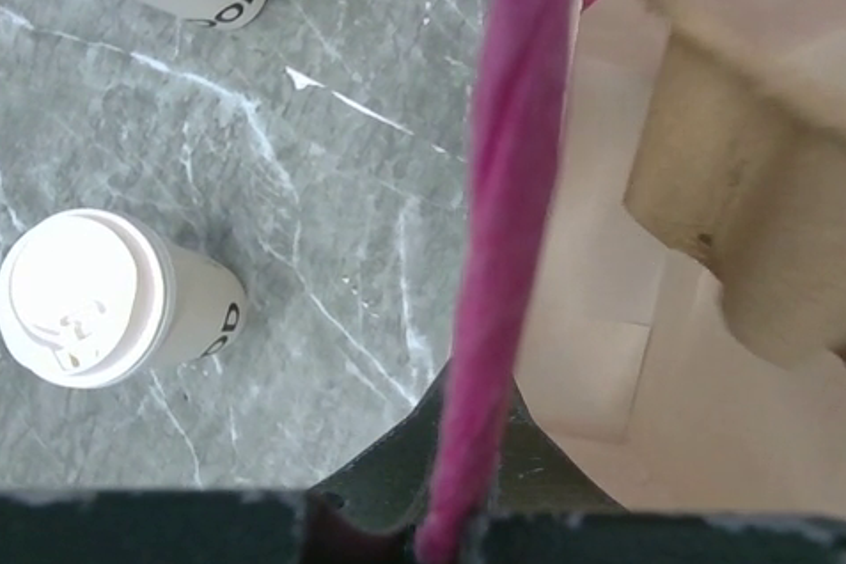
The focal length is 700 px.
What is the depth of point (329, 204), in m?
0.446
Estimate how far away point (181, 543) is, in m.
0.033
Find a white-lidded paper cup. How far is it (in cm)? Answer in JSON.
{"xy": [86, 297], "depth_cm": 33.3}
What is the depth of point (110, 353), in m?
0.328
